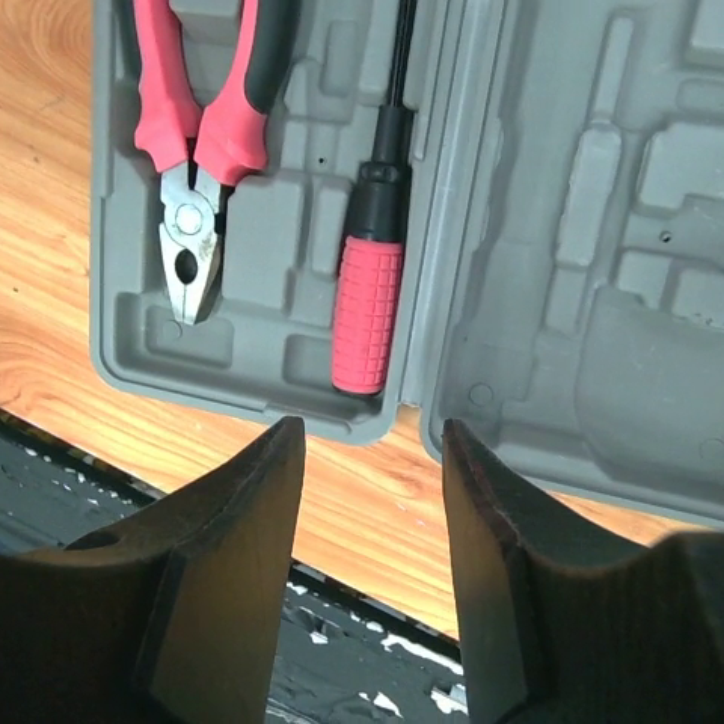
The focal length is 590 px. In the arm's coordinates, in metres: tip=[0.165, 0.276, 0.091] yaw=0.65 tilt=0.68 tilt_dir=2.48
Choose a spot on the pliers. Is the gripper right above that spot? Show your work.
Pliers: pixel (198, 180)
Going straight down, the gripper lands at: (411, 380)
Offset right in the image: about -0.076 m
Offset up in the image: about 0.067 m
Image right, in the arm's axes = (cos(yaw), sin(yaw)) = (cos(0.65), sin(0.65)) = (0.796, 0.605)
Image up, in the arm's axes = (-sin(yaw), cos(yaw)) = (-0.605, 0.796)
Move = offset right * image right + offset up * image up = -0.076 * (0.796, 0.605) + 0.067 * (-0.605, 0.796) = (-0.101, 0.007) m
New position = tip + move = (0.165, 0.276) + (-0.101, 0.007) = (0.064, 0.283) m
Distance to move = sqrt((-0.101)^2 + 0.007^2) = 0.101 m
Lined up (within 0.02 m)? 0.101 >= 0.02, so no
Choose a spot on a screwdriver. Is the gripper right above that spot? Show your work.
Screwdriver: pixel (376, 219)
Going straight down, the gripper lands at: (411, 380)
Offset right in the image: about -0.012 m
Offset up in the image: about 0.054 m
Image right, in the arm's axes = (cos(yaw), sin(yaw)) = (cos(0.65), sin(0.65)) = (0.796, 0.605)
Image up, in the arm's axes = (-sin(yaw), cos(yaw)) = (-0.605, 0.796)
Move = offset right * image right + offset up * image up = -0.012 * (0.796, 0.605) + 0.054 * (-0.605, 0.796) = (-0.042, 0.036) m
New position = tip + move = (0.165, 0.276) + (-0.042, 0.036) = (0.123, 0.312) m
Distance to move = sqrt((-0.042)^2 + 0.036^2) = 0.055 m
Lined up (within 0.02 m)? 0.055 >= 0.02, so no
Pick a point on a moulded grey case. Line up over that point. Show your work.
Moulded grey case: pixel (644, 257)
Going straight down, the gripper lands at: (411, 380)
Offset right in the image: about 0.073 m
Offset up in the image: about 0.043 m
Image right, in the arm's axes = (cos(yaw), sin(yaw)) = (cos(0.65), sin(0.65)) = (0.796, 0.605)
Image up, in the arm's axes = (-sin(yaw), cos(yaw)) = (-0.605, 0.796)
Move = offset right * image right + offset up * image up = 0.073 * (0.796, 0.605) + 0.043 * (-0.605, 0.796) = (0.032, 0.078) m
New position = tip + move = (0.165, 0.276) + (0.032, 0.078) = (0.197, 0.354) m
Distance to move = sqrt(0.032^2 + 0.078^2) = 0.084 m
Lined up already (within 0.02 m)? 0.084 >= 0.02, so no
